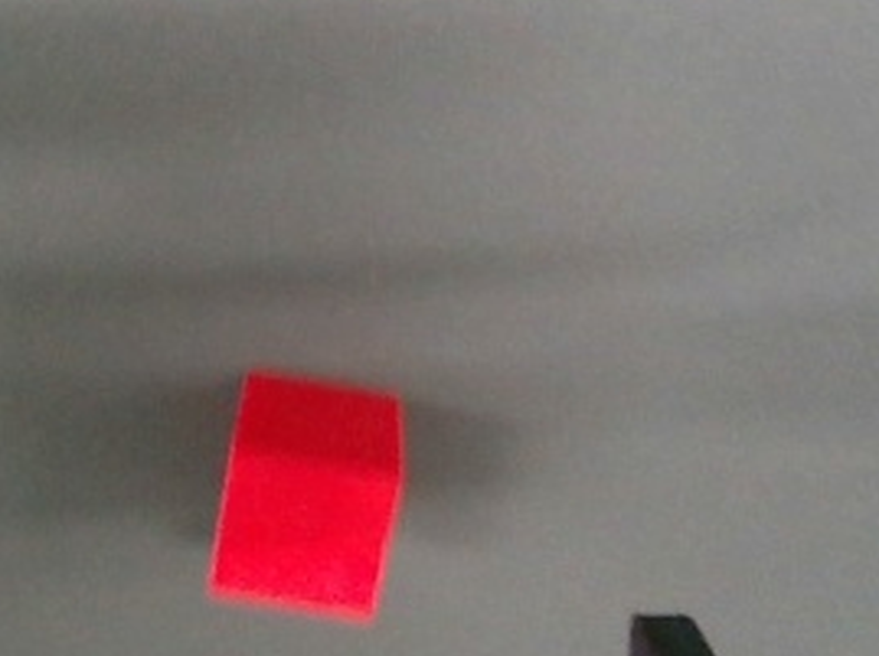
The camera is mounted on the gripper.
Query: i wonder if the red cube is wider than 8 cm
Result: no
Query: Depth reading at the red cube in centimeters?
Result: 25 cm
